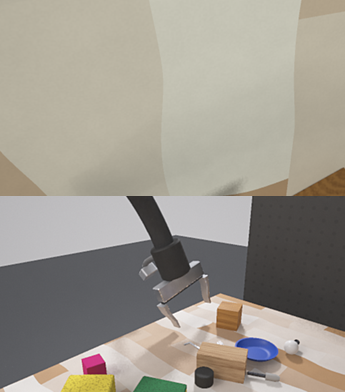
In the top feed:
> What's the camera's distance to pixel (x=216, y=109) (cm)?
13.9 cm
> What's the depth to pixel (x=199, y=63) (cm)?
12.5 cm
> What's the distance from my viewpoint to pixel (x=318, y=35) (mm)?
131 mm
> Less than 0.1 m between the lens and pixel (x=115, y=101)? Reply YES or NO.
NO
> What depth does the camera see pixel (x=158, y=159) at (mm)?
146 mm
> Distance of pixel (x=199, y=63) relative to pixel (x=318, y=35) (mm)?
40 mm
